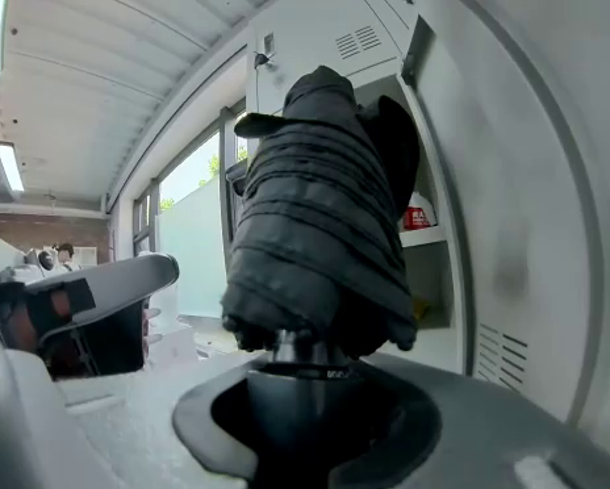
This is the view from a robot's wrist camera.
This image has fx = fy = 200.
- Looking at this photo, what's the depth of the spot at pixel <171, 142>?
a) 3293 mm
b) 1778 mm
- b) 1778 mm
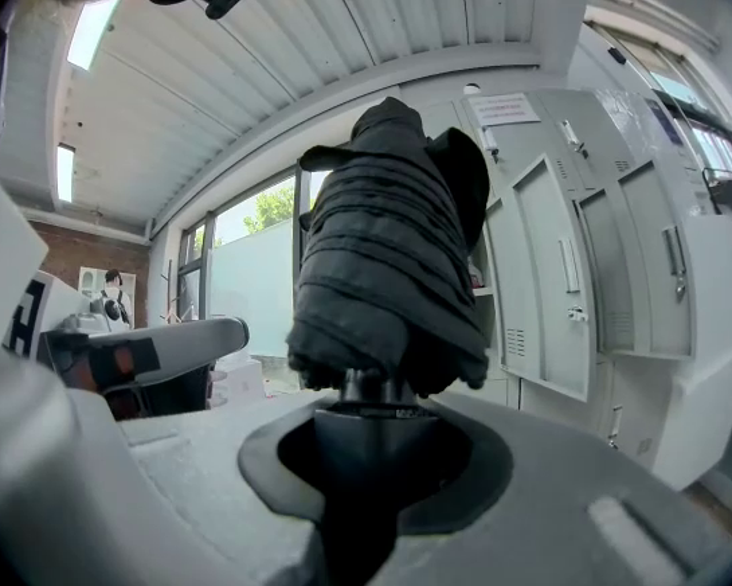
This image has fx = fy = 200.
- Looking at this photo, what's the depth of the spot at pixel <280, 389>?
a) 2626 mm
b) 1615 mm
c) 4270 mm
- b) 1615 mm
